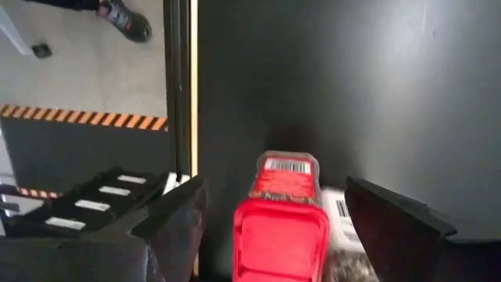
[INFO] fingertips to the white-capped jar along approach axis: 4 cm
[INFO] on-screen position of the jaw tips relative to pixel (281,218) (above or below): above
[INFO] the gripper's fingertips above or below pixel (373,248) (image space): above
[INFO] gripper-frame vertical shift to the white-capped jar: 5 cm down
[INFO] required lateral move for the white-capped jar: right
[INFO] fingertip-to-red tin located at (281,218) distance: 3 cm
